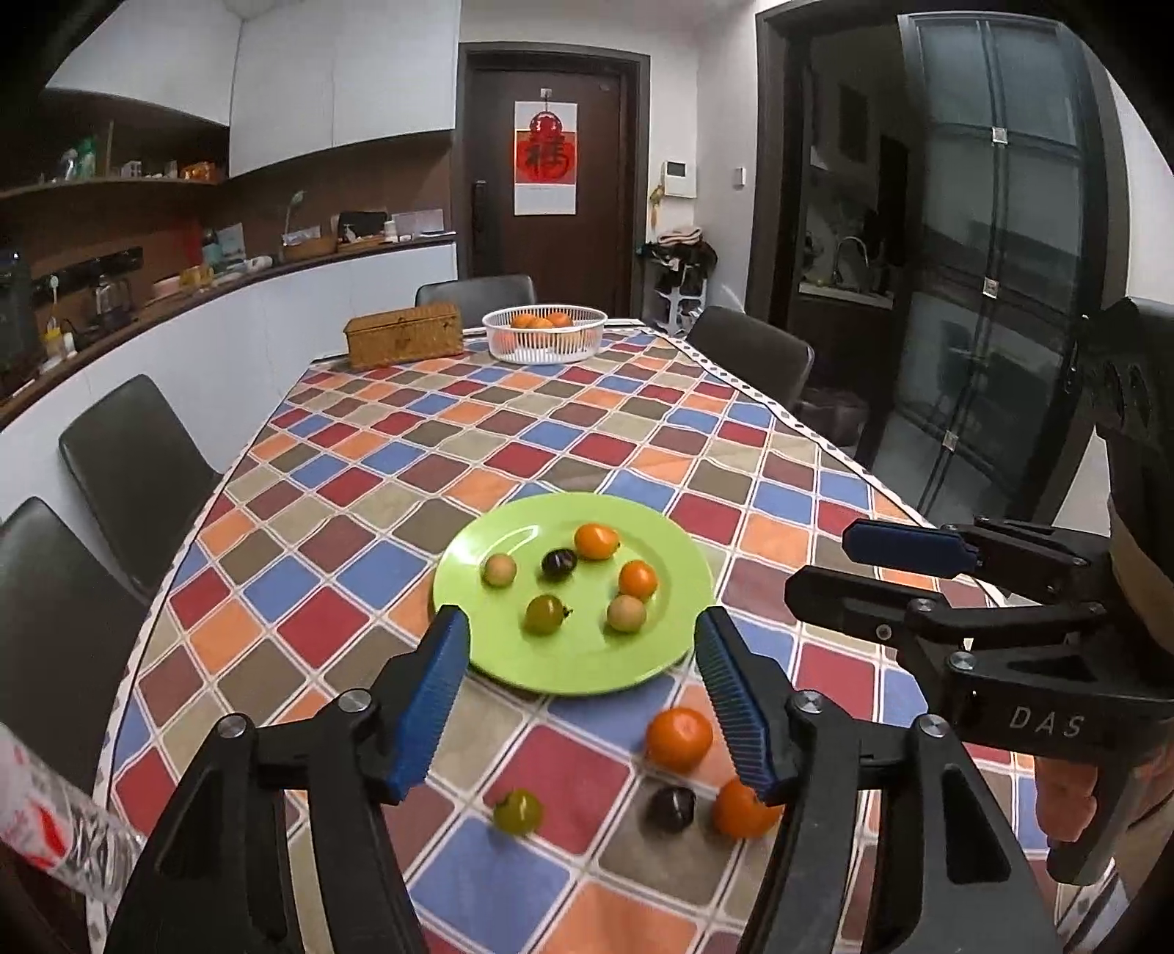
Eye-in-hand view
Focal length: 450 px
Question: A case fits the brown box at column 422, row 332 snugly. Would there be room to spare if the dark purple fruit at column 670, row 809 were put in it instead?
Answer: Yes.

Question: Which of the orange at column 679, row 737 or the green plate at column 585, row 657 would leave less free room in a box after being packed?
Answer: The green plate.

Question: If claim one is that the dark purple fruit at column 670, row 809 is narrower than the green plate at column 585, row 657 and claim two is that the dark purple fruit at column 670, row 809 is wider than the green plate at column 585, row 657, which is mistaken, claim one or claim two?
Answer: Claim two.

